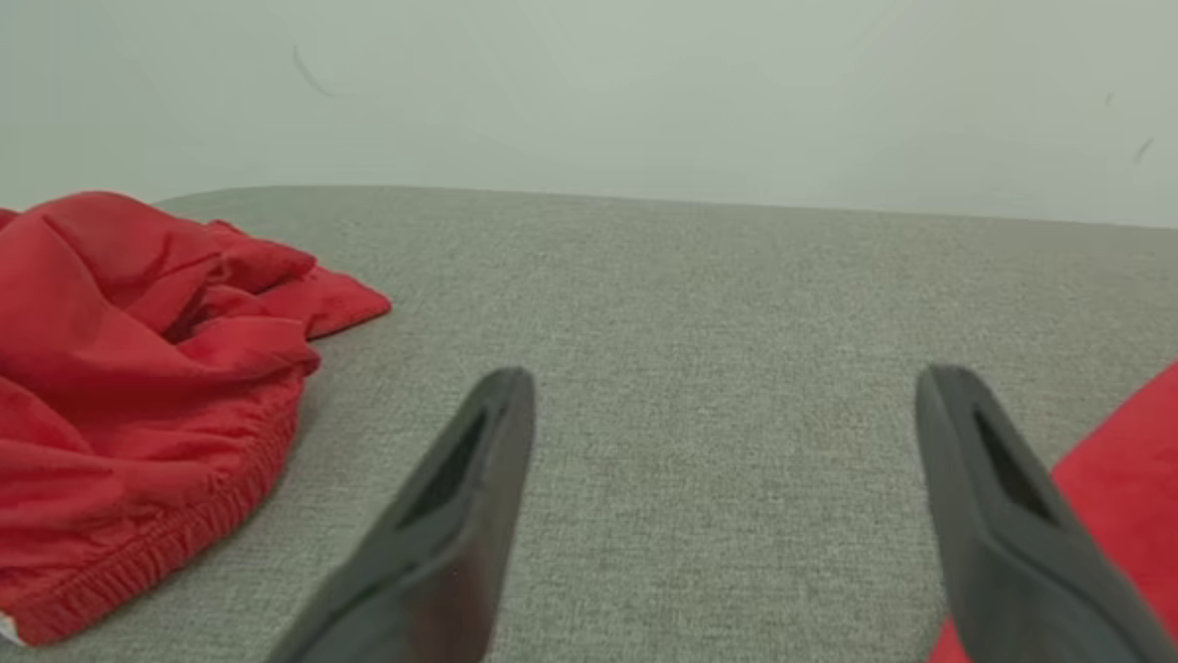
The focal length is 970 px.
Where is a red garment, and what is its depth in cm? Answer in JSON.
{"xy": [50, 352], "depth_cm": 22.7}
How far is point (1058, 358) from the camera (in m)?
0.340
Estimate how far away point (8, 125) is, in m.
0.648
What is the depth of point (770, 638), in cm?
23.0
